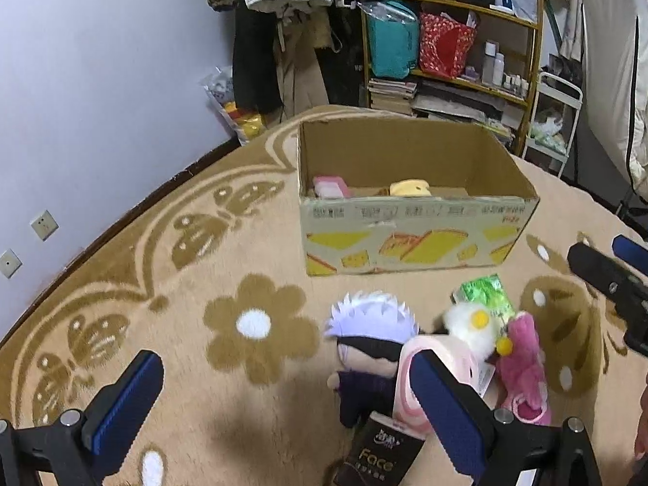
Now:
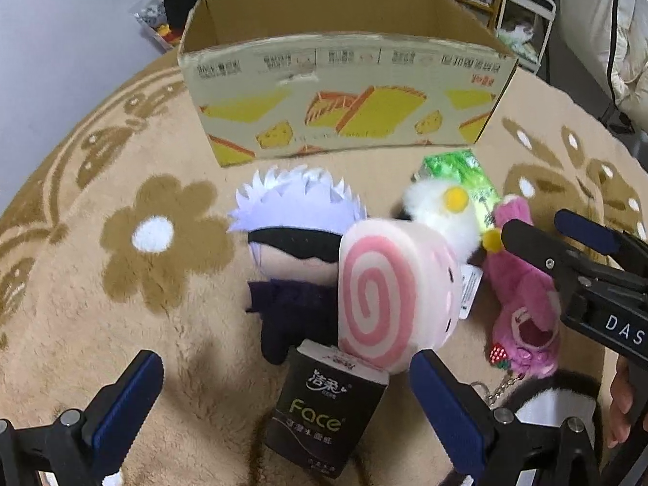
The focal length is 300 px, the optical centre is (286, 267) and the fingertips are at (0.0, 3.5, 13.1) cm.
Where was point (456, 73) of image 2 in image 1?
[491, 217]
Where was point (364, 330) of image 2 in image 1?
[412, 407]
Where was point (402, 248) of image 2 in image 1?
[441, 355]
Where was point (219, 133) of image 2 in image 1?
[315, 253]
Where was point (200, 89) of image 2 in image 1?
[311, 223]
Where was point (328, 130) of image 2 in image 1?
[394, 258]
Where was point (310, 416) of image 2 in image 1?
[373, 460]
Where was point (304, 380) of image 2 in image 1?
[372, 437]
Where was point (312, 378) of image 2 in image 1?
[378, 435]
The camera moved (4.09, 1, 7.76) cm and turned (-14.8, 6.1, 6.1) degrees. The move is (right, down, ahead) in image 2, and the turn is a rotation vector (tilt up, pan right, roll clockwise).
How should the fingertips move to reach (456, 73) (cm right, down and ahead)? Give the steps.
Match in image 1: (491, 217)
Lens distortion: too large to triangulate
Depth by eye ≈ 15.3 cm
Right of the camera ≈ 12.0 cm
Down from the camera ≈ -13.7 cm
Offset = (right, down, depth) − fingertips = (12.0, -13.7, 15.3) − (0.0, 3.5, 13.1) = (12.0, -17.2, 2.2) cm
Between the fingers? no
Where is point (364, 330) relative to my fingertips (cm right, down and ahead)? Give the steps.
Match in image 1: (412, 407)
Lens distortion: too large to triangulate
Depth by eye ≈ 13.9 cm
Right of the camera = (x − centre x) × depth ÷ focal length = (364 − 286) × 13.9 ÷ 300 = 3.6 cm
Down from the camera = (y − centre y) × depth ÷ focal length = (330 − 267) × 13.9 ÷ 300 = 2.9 cm
Offset = (right, down, depth) − fingertips = (3.6, 2.9, 13.9) − (0.0, 3.5, 13.1) = (3.6, -0.6, 0.8) cm
Between the fingers? maybe
